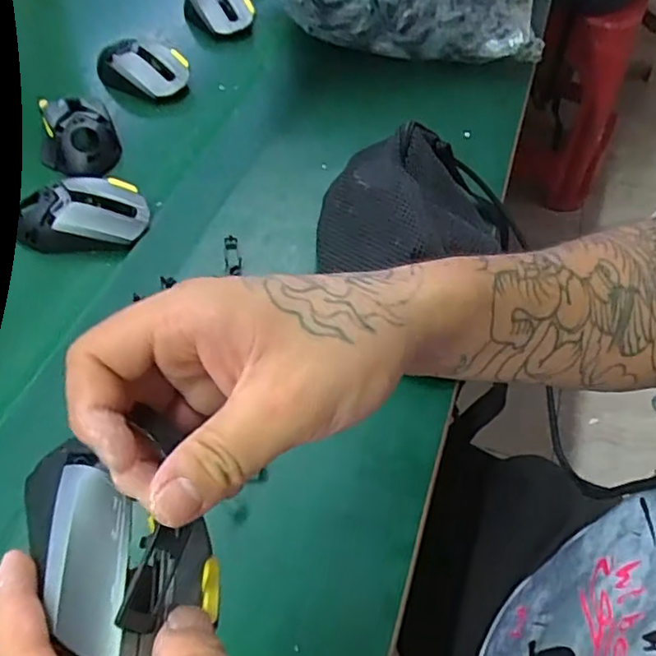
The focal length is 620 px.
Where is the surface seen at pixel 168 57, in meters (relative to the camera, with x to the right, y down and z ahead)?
(-0.168, -0.286, 0.660)

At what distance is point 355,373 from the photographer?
0.737ft

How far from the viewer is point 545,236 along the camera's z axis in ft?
5.63

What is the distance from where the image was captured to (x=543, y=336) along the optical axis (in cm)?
29.8

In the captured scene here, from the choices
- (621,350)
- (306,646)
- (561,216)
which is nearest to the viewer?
(621,350)

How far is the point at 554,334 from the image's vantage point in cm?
30.0

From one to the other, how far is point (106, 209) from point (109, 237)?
26 mm

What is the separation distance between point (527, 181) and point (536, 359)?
1303 millimetres

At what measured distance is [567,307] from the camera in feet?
0.99

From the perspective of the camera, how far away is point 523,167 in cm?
144.2

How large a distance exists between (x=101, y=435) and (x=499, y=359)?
0.18m

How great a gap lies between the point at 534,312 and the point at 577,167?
1.43 metres

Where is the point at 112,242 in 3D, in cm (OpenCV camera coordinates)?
(-18.4, -7.3, 53.2)

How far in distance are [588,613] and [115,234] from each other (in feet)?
1.44

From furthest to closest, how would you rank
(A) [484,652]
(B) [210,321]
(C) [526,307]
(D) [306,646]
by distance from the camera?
(A) [484,652] → (D) [306,646] → (C) [526,307] → (B) [210,321]

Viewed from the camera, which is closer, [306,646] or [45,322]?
[306,646]

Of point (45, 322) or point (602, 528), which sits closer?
point (602, 528)

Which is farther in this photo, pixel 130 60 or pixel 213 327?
pixel 130 60

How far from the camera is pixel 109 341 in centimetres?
21.9

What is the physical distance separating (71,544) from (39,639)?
3.6cm

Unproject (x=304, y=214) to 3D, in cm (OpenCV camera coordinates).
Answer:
(-2.2, -10.5, 57.8)

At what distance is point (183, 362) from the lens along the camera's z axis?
227 millimetres

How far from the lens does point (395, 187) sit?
0.49 m
